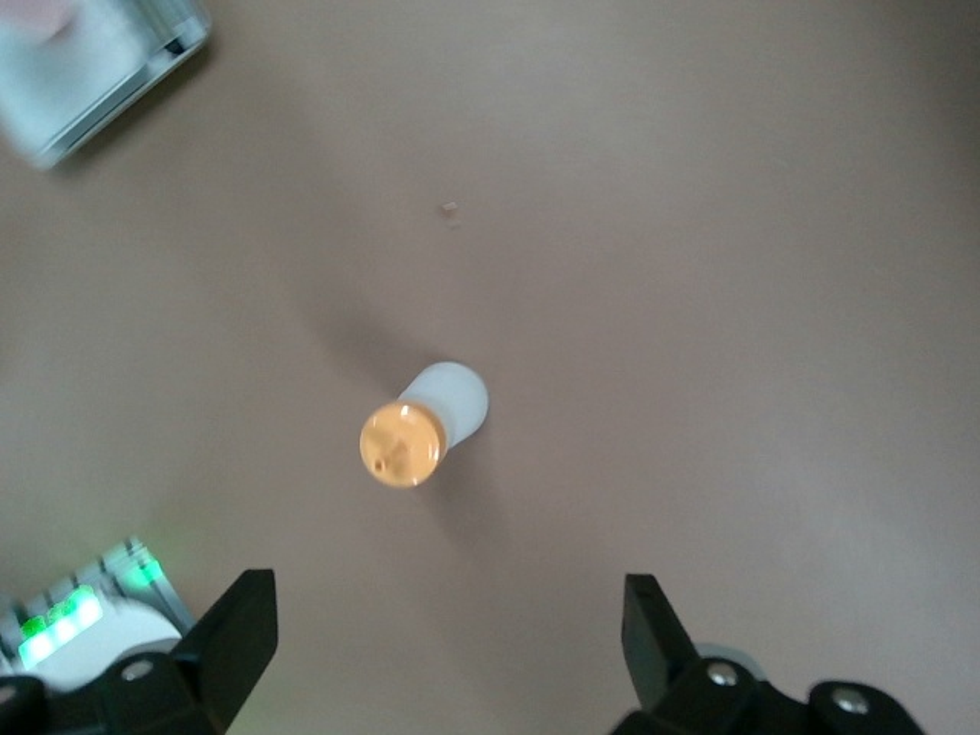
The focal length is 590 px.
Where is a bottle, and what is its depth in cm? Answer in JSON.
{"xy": [406, 440], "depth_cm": 37.9}
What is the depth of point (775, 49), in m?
0.463
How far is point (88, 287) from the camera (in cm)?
57.0
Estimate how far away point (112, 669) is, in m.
0.109
